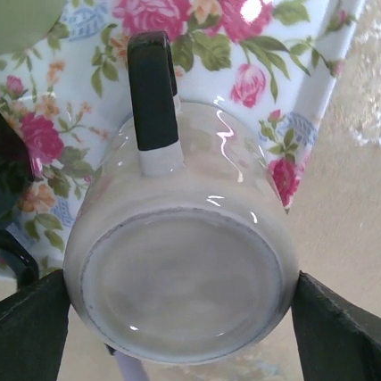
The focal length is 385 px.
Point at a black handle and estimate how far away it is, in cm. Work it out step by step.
Location: (151, 89)
Endpoints: (147, 31), (159, 148)
Apparent size = √((159 − 147)² + (148 − 31)²) = 118 px
Actual size ≈ 3.0 cm
Depth = focal length × actual size ÷ apparent size = 385 × 3.0 ÷ 118 = 9.8 cm
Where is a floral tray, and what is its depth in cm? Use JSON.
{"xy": [238, 36], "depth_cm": 17.3}
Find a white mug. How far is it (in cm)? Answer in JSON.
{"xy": [180, 277], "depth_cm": 12.0}
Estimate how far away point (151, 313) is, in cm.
12.7
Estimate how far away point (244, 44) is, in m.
0.174
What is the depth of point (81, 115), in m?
0.189
